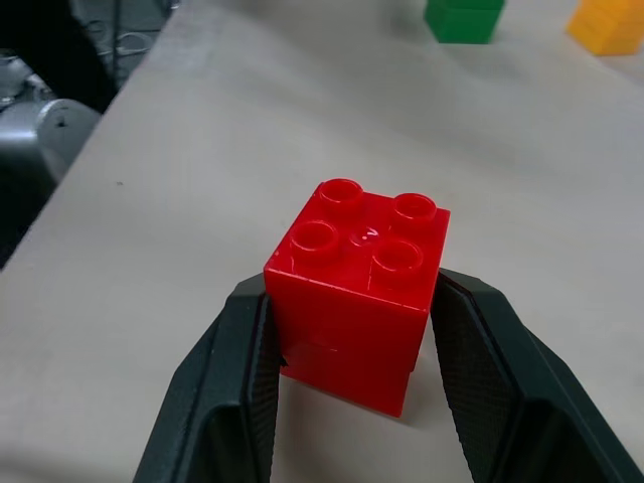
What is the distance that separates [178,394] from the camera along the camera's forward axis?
2.48 inches

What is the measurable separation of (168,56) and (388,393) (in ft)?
0.656

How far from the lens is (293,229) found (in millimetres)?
84

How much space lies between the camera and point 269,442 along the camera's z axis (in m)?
0.072

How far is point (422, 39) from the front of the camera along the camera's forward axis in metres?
0.244

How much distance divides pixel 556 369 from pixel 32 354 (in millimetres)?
124

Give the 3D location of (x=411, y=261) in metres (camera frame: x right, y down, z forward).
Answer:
(0.019, 0.004, 0.079)

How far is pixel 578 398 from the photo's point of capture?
0.200ft

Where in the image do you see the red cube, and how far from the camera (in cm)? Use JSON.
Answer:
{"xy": [357, 292], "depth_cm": 7.4}

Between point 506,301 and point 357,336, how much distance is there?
0.030 m

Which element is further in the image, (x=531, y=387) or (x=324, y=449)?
(x=324, y=449)

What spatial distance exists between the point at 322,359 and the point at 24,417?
0.076 metres

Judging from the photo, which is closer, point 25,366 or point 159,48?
point 25,366

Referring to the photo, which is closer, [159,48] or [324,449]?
[324,449]

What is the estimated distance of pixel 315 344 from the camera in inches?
3.51

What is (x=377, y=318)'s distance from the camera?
76mm

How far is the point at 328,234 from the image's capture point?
0.084 m

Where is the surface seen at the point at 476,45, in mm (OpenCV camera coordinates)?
(101, -123, 248)
